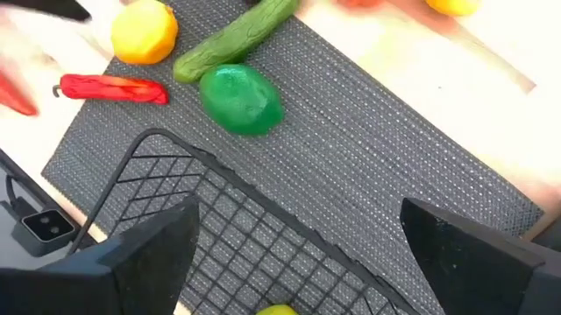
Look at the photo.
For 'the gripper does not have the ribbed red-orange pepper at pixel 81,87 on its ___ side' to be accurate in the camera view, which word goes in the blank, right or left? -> right
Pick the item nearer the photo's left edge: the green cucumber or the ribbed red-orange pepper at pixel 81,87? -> the ribbed red-orange pepper
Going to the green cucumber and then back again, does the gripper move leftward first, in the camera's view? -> yes
